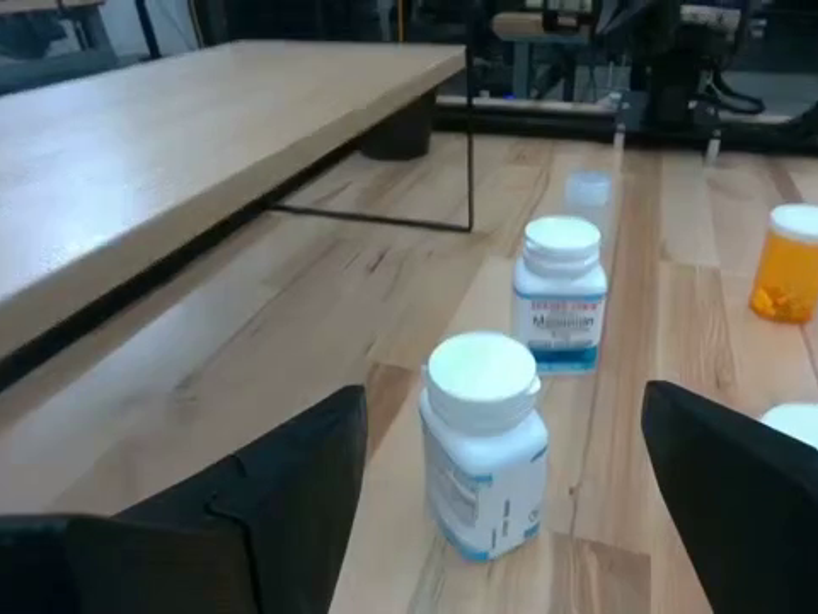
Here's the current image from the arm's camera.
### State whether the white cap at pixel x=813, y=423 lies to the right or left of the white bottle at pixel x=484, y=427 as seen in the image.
right

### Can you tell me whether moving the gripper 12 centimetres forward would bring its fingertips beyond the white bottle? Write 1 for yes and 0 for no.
1

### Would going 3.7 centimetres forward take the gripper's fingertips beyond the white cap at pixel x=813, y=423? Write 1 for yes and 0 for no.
0

